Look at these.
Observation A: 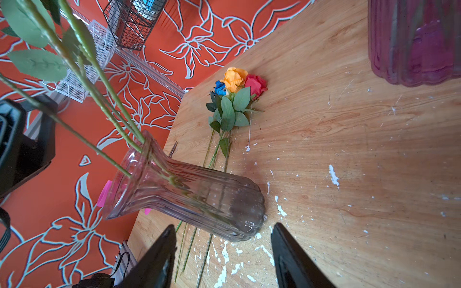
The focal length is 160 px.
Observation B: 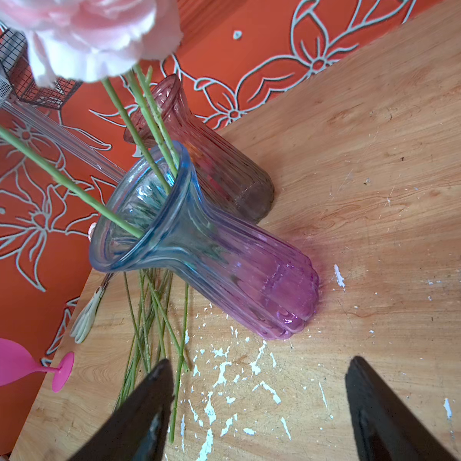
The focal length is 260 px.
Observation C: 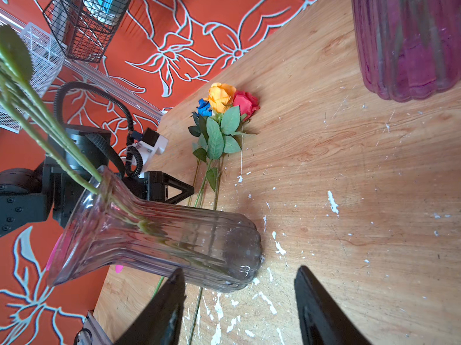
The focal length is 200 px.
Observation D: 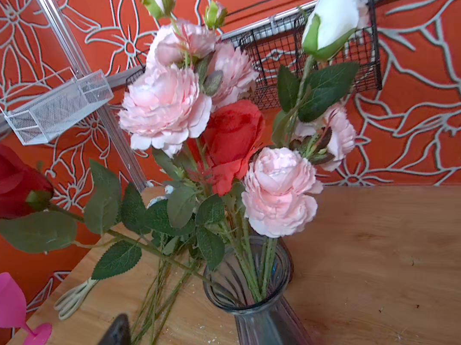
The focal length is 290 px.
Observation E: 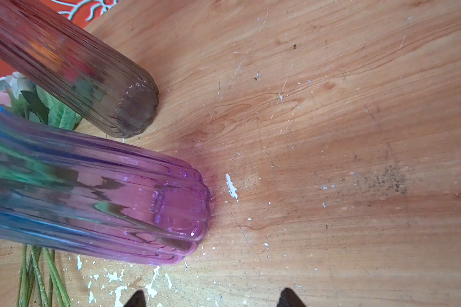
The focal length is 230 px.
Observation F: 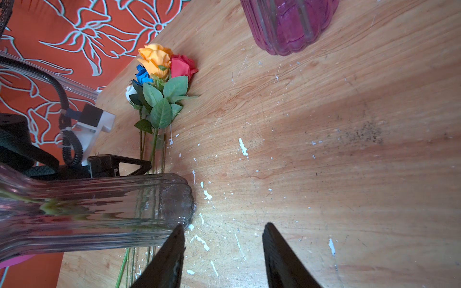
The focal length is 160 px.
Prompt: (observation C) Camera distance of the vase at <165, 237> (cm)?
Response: 19.8 cm.

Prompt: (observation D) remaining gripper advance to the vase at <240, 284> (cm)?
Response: 19.1 cm.

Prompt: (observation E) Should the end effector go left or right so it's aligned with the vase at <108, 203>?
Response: Left.

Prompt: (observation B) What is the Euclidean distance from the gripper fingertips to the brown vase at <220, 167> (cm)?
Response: 29.8 cm.

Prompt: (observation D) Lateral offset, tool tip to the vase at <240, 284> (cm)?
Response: Right 5.7 cm.

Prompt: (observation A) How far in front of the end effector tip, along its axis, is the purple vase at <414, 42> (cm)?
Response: 12.3 cm.

